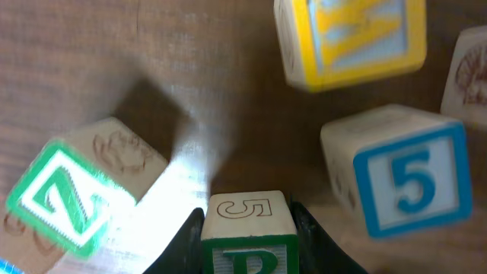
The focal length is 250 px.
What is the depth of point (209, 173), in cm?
10.0
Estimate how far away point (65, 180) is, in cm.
6.9
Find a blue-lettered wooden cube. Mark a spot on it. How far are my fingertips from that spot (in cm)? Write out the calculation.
Where the fingertips would meet: at (240, 226), depth ≈ 9.5 cm
Blue-lettered wooden cube: at (394, 147), depth ≈ 6.6 cm
Forward = object depth − fingertip depth = 6.6 − 9.5 = -2.9 cm
Right of the fingertips ≈ 4.1 cm
Down from the fingertips ≈ -3.2 cm
Total distance = √(forward² + right² + down²) = √((-2.9)² + 4.1² + (-3.2)²) = 6.0 cm
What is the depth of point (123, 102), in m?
0.094
